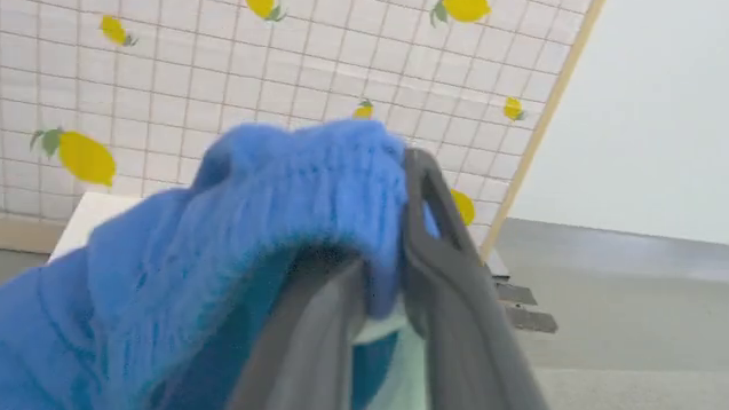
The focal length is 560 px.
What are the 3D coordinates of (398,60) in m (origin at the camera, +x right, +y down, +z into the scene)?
(0.048, -0.211, 0.797)

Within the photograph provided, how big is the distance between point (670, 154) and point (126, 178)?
3.543 feet

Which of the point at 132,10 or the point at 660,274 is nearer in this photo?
the point at 132,10

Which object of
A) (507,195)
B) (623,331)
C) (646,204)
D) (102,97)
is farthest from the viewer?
(646,204)

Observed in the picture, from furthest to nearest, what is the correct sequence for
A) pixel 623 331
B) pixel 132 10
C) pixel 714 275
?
1. pixel 714 275
2. pixel 623 331
3. pixel 132 10

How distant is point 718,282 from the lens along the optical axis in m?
1.405

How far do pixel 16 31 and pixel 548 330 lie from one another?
1.001 metres

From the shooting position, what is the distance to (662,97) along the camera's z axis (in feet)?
3.638

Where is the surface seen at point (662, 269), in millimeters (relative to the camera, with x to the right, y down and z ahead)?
(719, 154, 1387)

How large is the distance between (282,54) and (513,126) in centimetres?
38.2

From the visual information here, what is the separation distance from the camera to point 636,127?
3.761 ft

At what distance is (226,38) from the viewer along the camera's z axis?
0.745m

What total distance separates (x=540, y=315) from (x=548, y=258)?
21.2 cm

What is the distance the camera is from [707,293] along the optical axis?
1.355 m

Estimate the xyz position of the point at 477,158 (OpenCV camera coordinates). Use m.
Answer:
(0.183, -0.078, 0.918)

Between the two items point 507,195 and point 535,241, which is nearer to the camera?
point 507,195

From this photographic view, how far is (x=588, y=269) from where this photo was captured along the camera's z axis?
1.289 meters

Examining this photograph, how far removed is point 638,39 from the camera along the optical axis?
102.4cm

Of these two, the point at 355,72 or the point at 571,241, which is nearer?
the point at 355,72

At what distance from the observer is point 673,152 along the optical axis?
120.1 cm

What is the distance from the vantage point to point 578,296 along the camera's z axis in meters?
1.208

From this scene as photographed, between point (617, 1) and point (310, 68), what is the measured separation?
0.590 metres

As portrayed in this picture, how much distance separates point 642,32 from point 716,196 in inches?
19.87
